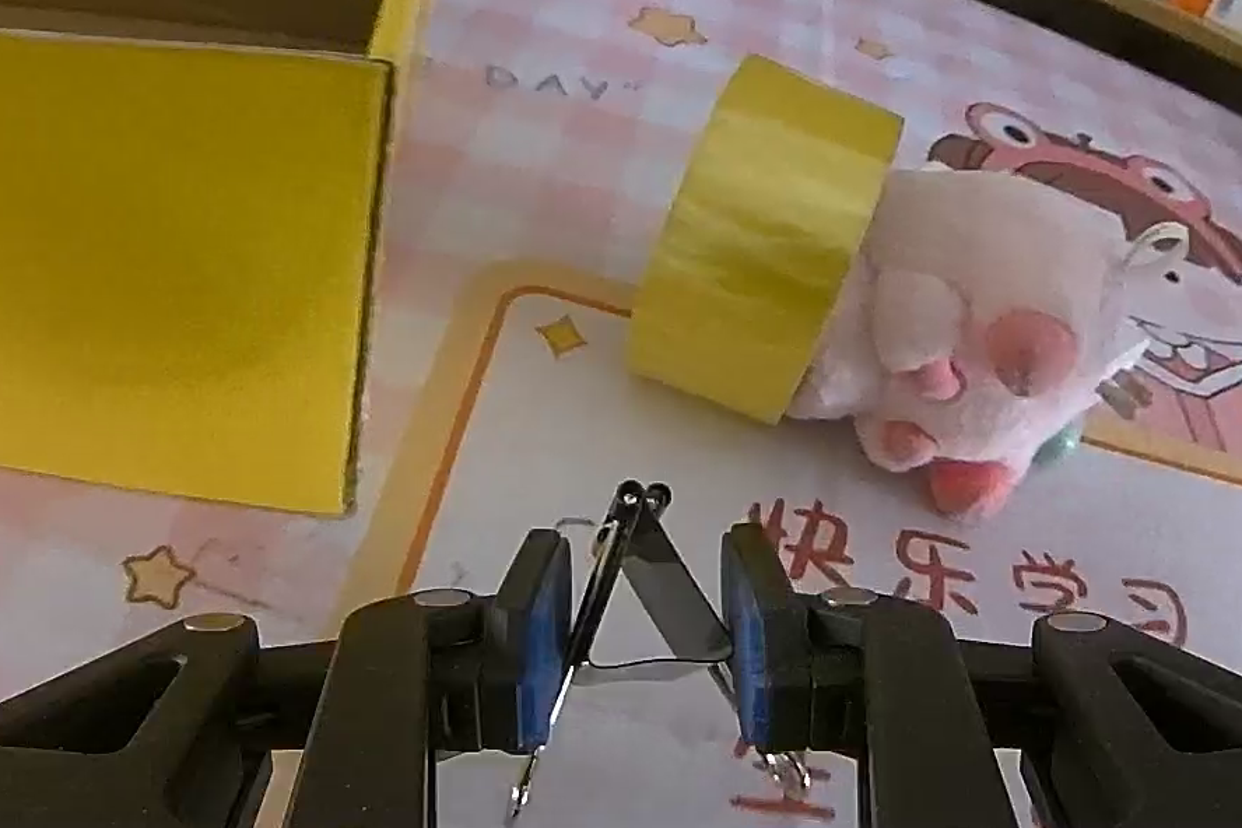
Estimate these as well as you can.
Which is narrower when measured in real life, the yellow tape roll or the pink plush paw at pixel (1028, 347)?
the pink plush paw
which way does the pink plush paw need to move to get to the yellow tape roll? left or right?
left
